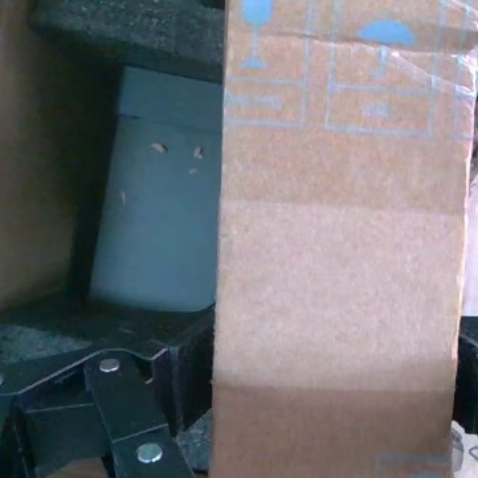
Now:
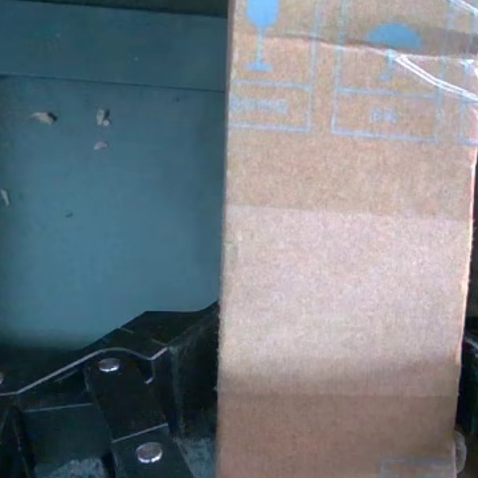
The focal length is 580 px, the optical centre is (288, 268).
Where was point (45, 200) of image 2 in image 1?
[150, 203]
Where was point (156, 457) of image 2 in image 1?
on the gripper
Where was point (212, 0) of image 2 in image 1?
hidden
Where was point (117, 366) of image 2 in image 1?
on the gripper
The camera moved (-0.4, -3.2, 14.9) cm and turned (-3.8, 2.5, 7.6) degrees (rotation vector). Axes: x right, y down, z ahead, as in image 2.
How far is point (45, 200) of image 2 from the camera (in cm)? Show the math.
Match in image 1: (150, 203)
Lens distortion: small
Corrected for the turn = (150, 203) rotated by (3.8, -2.5, -7.6) degrees = (112, 184)
Disparity in x = 112 - 45 = 67 px
Pixels from centre = 112 - 288 = -176 px
Depth = (focal length * move right - pixels from centre * move ahead) / disparity = (580 * (-0.4) - (-176) * 14.9) / 67 = (-232 - (-2622.4)) / 67 = 2390.4 / 67 = 35.7 cm
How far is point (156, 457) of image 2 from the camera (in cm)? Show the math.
Match in image 1: it moves with the camera, so can't triangulate
Depth ~ 8.6 cm
